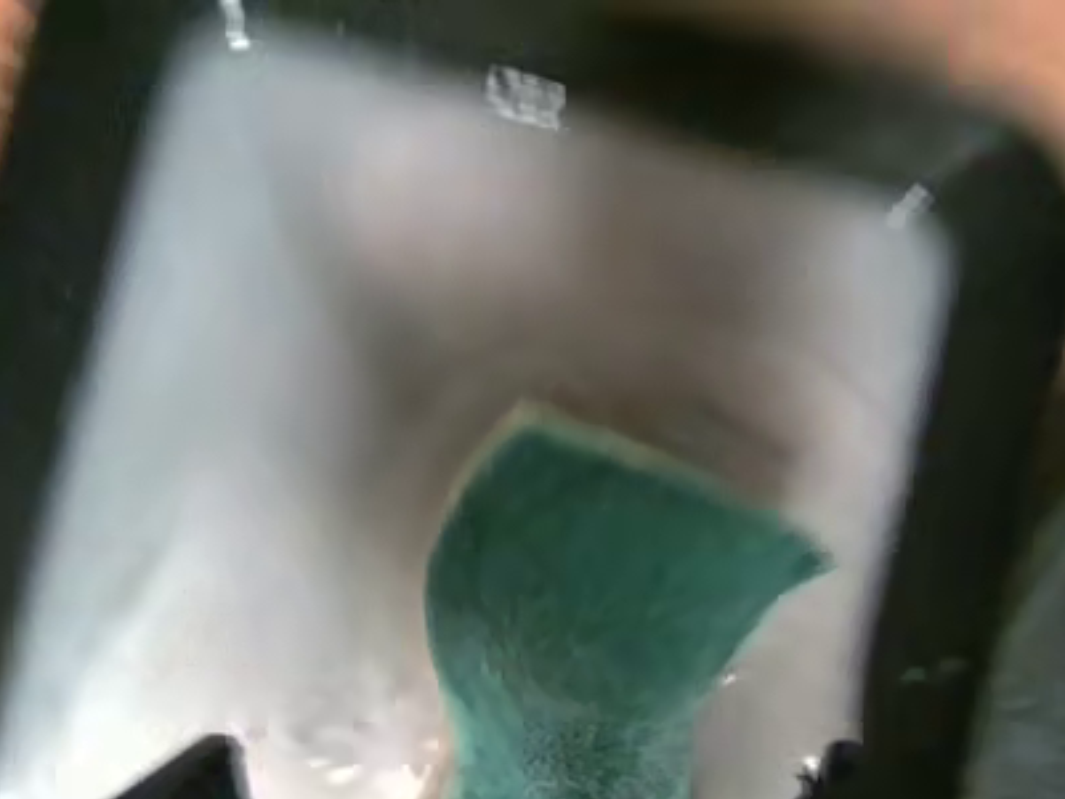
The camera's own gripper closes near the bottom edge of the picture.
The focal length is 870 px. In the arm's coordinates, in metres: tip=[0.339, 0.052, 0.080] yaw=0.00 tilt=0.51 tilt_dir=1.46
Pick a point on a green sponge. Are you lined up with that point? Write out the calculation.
Green sponge: pixel (609, 572)
Going straight down, the gripper lands at: (503, 688)
Gap right in the image ≈ 0.018 m
Gap up in the image ≈ 0.021 m
Image right, in the arm's axes = (cos(yaw), sin(yaw)) = (cos(0.00), sin(0.00)) = (1.000, 0.000)
Image up, in the arm's axes = (-sin(yaw), cos(yaw)) = (0.000, 1.000)
Move = gap right × image right + gap up × image up = 0.018 × (1.000, 0.000) + 0.021 × (0.000, 1.000) = (0.018, 0.021) m
Target = tip + move = (0.339, 0.052) + (0.018, 0.021) = (0.357, 0.073) m
Length of the move = √(0.018² + 0.021²) = 0.028 m
Lined up (within 0.02 m)? 0.028 ≥ 0.02, so no
